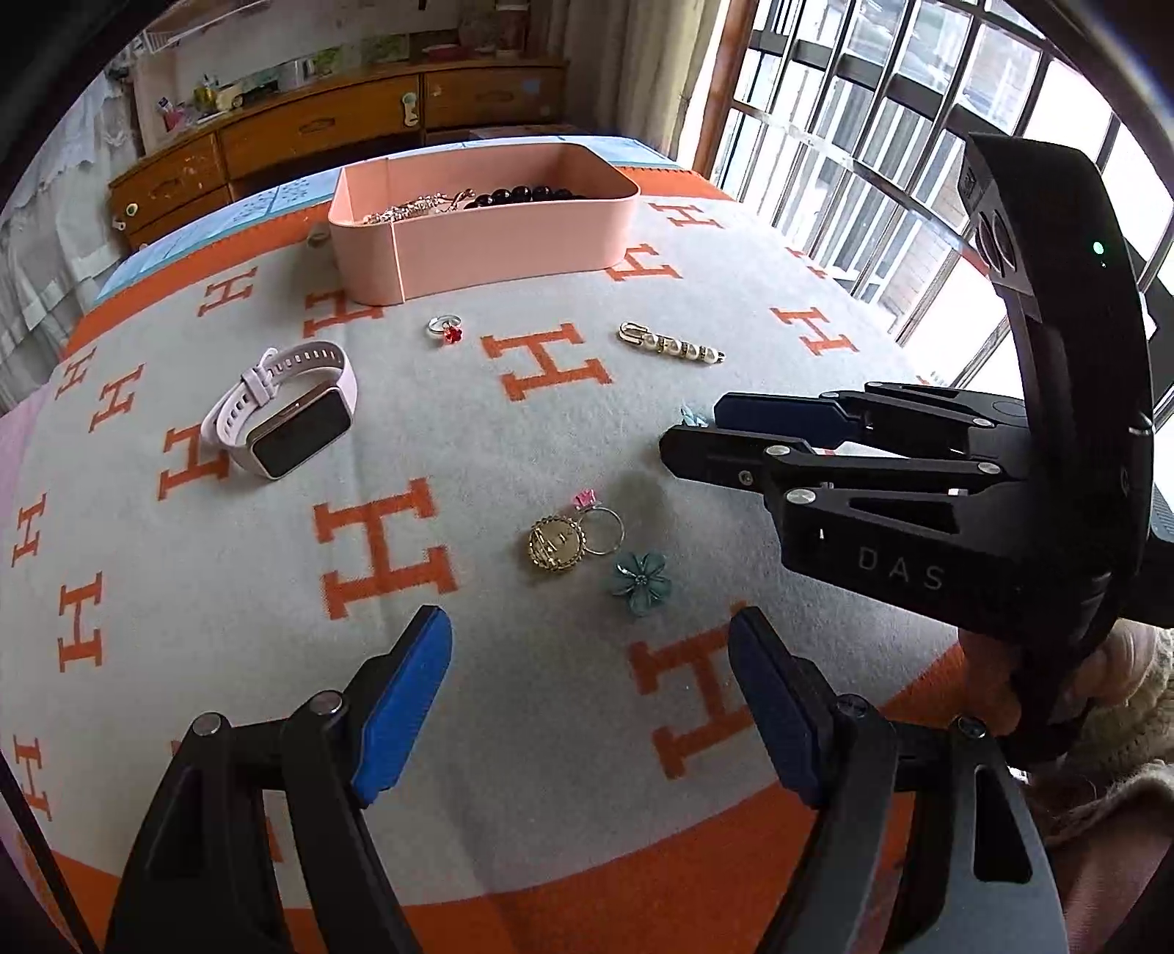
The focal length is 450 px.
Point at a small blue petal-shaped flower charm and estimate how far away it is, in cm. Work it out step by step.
Pixel: (642, 581)
Opposite edges: (641, 557), (641, 615)
Size in the image = 615 − 557 = 58 px
Real size ≈ 2.0 cm
Depth = focal length × real size ÷ size in the image = 450 × 2.0 ÷ 58 = 15.5 cm
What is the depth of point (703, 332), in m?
0.220
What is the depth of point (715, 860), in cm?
10.1
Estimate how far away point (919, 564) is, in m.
0.070
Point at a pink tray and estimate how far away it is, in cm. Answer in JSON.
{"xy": [389, 263], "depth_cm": 18.6}
